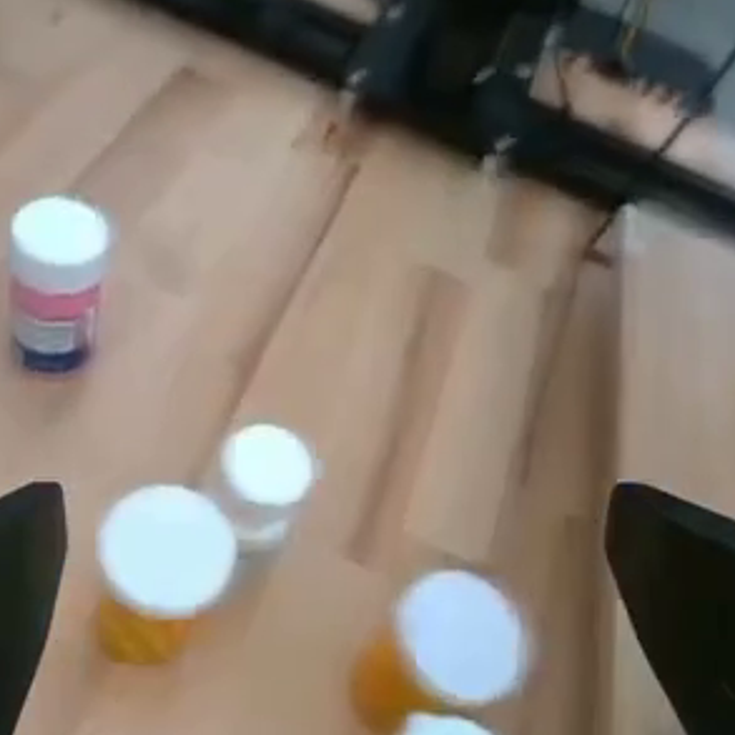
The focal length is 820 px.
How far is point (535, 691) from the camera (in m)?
0.34
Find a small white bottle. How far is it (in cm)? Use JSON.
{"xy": [267, 470], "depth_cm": 29.3}
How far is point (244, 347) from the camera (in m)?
0.41
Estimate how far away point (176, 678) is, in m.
0.31
